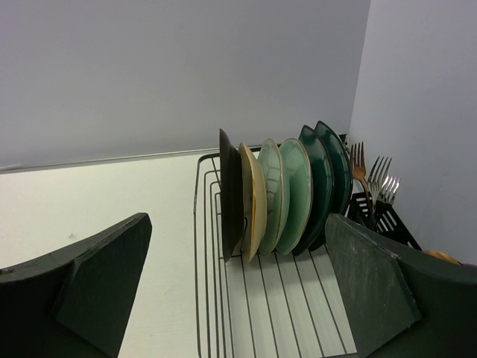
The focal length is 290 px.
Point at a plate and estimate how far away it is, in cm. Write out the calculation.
Pixel: (295, 159)
Endpoints: (292, 248), (297, 139)
Size in pixels = √((297 − 292)² + (248 − 139)²) = 109 px
Real size ≈ 17.2 cm
Depth = focal length × real size / size in pixels = 290 × 17.2 / 109 = 45.8 cm
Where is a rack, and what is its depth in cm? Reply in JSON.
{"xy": [273, 305], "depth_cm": 46.4}
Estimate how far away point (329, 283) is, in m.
0.481
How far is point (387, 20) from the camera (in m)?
0.551
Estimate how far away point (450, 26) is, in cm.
39.4
